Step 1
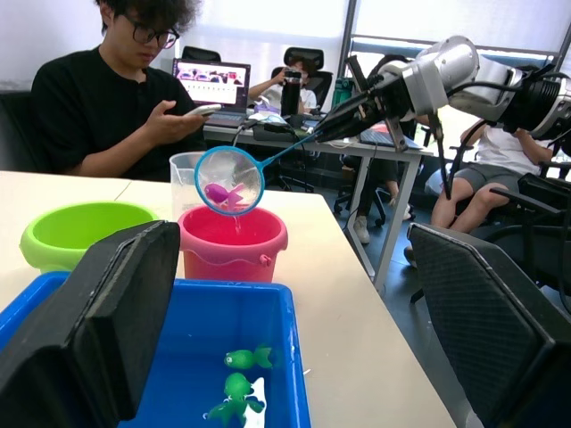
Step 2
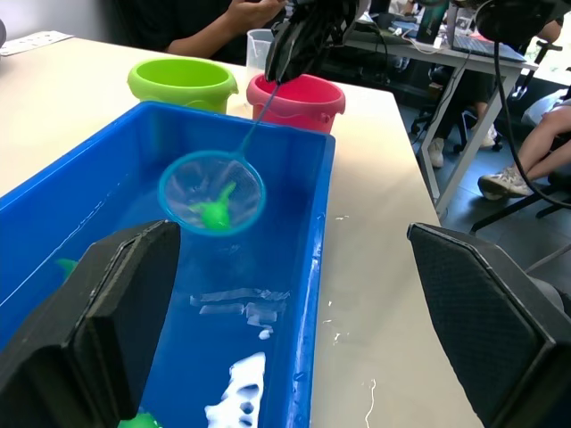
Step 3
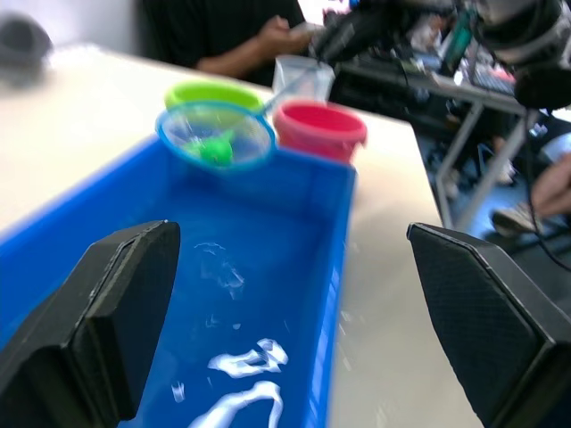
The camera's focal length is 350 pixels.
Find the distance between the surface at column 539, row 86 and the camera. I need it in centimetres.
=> 36.3cm
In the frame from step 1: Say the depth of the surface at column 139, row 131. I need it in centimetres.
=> 90.6cm
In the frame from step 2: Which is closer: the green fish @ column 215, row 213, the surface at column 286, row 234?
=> the green fish @ column 215, row 213
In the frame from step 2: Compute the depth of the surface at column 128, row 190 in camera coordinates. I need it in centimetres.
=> 31.8cm
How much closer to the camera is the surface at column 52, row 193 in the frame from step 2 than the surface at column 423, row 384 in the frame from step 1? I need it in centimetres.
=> 9.2cm
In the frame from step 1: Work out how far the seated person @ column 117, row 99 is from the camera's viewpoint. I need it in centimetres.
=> 92.4cm
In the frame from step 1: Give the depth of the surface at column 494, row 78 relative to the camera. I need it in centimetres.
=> 37.7cm
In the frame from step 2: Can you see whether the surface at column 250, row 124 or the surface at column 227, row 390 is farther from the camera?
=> the surface at column 250, row 124
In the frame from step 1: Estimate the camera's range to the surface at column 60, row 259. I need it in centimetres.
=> 29.4cm
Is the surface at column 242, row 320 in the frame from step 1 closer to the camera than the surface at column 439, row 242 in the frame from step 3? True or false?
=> false
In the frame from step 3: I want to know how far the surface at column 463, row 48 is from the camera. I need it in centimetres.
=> 111.3cm
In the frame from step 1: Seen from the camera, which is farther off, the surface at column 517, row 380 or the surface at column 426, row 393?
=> the surface at column 426, row 393
